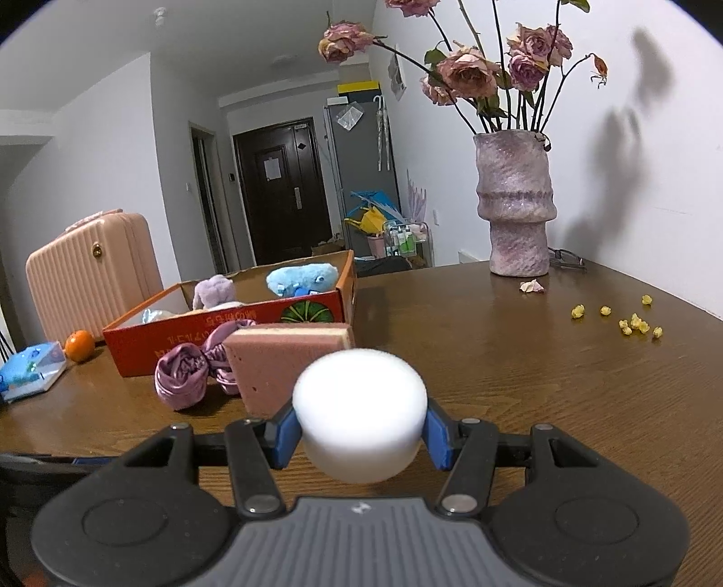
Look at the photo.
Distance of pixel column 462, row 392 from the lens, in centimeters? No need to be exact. About 26 cm from the camera.
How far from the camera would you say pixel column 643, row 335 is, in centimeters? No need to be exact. Maybe 27 cm.
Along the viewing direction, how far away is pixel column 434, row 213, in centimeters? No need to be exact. Looks like 184 cm.
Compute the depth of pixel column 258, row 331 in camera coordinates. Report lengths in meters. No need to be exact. The depth is 0.25 m.
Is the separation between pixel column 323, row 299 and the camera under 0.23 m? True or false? False
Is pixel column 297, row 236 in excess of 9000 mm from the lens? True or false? False
